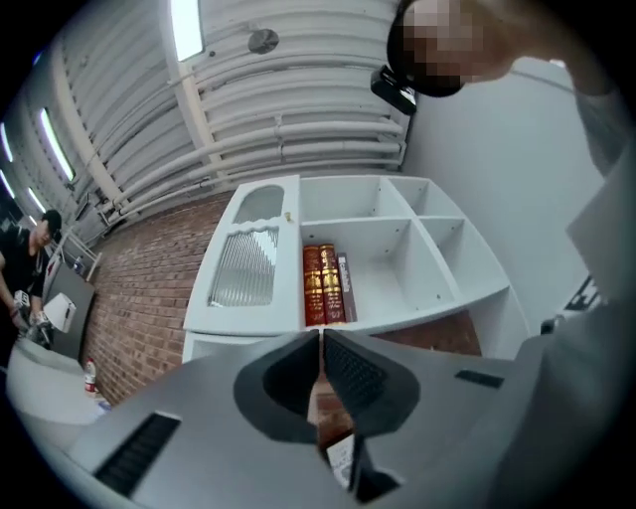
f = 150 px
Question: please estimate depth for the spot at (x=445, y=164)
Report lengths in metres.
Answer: 0.776 metres.

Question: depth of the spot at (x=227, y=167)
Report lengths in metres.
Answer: 1.054 metres.

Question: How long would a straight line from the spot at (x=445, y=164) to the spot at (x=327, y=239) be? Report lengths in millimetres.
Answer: 1076 millimetres.

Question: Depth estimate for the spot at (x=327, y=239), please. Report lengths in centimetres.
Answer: 52.0 centimetres.

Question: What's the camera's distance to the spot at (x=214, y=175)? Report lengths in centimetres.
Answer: 112.3 centimetres.

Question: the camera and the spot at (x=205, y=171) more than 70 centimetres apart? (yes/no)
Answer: Yes.

